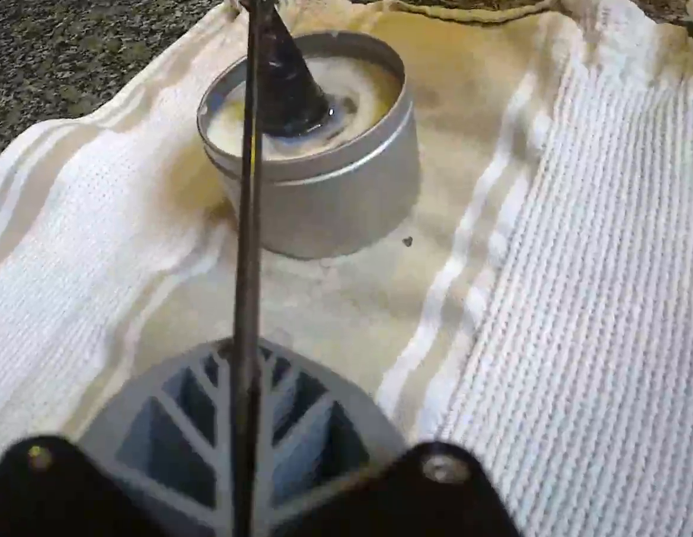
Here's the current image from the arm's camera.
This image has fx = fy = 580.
How far is point column 217, row 402 to point column 561, row 200 (meters)? Number only.
0.165
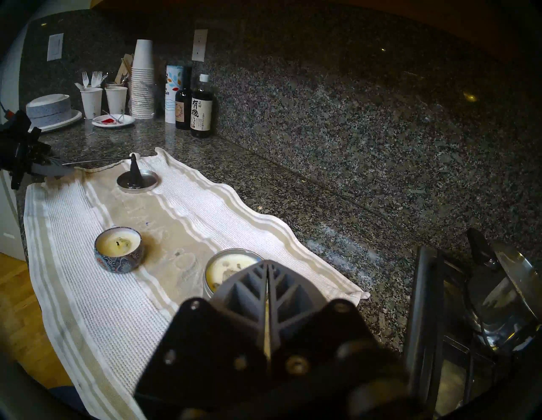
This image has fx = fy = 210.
How far is point column 200, row 242 to point column 145, row 339 (meters)? Number only.
0.154
